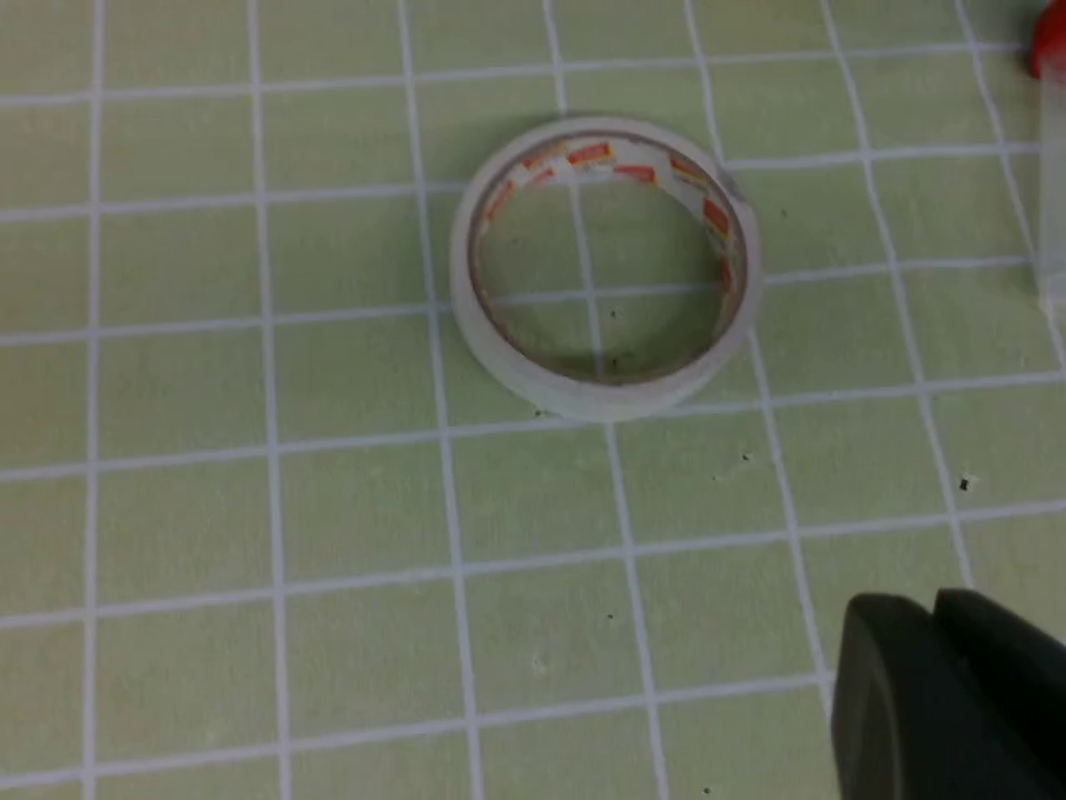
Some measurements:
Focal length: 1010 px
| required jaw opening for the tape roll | 10 centimeters |
